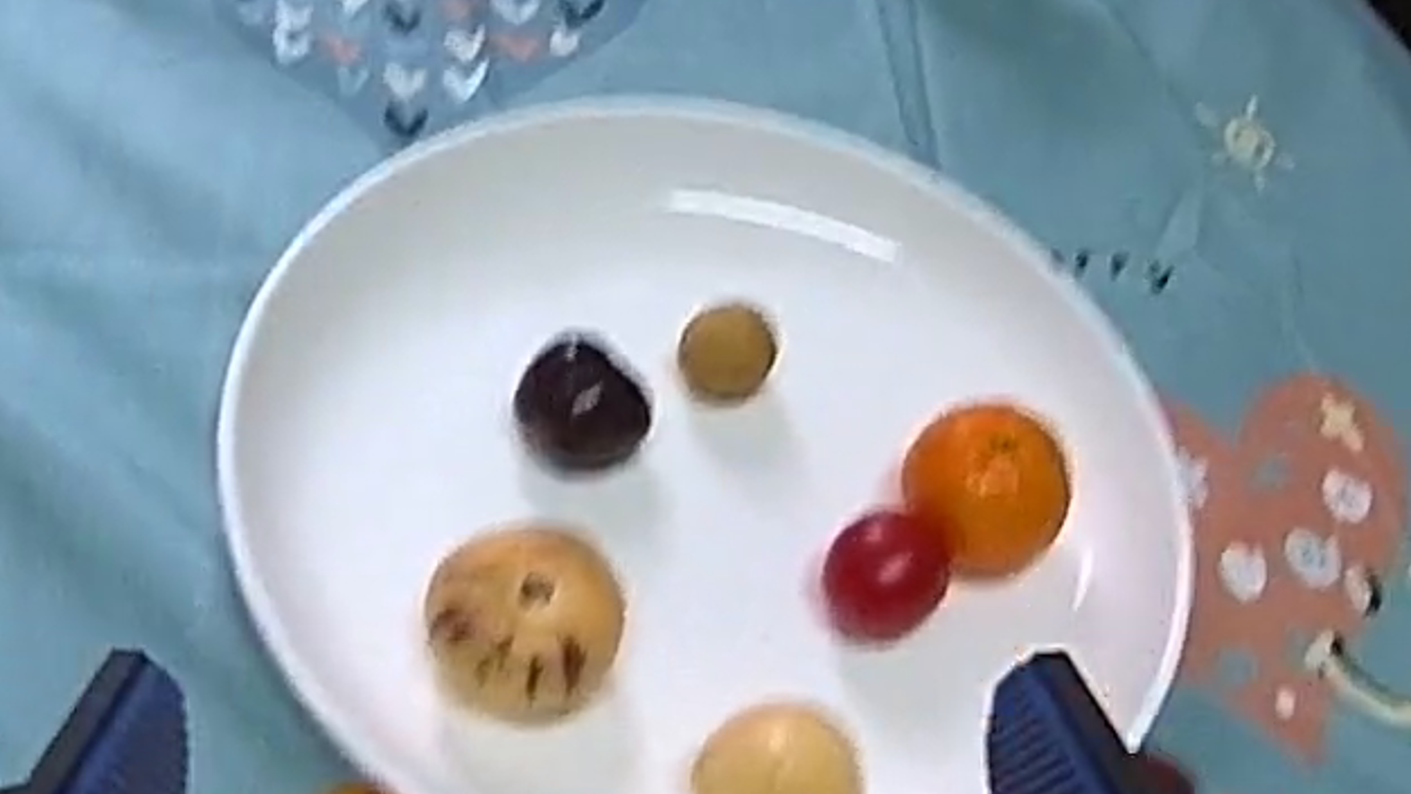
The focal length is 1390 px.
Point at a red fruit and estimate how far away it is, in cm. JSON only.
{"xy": [886, 569], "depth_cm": 33.0}
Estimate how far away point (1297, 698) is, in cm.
35.4
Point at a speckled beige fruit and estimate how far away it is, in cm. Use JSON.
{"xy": [526, 623], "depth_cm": 29.9}
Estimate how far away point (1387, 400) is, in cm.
42.8
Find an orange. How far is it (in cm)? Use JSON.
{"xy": [990, 483], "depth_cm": 34.0}
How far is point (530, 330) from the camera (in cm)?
39.9
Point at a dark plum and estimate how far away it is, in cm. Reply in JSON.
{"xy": [582, 404], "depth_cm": 35.5}
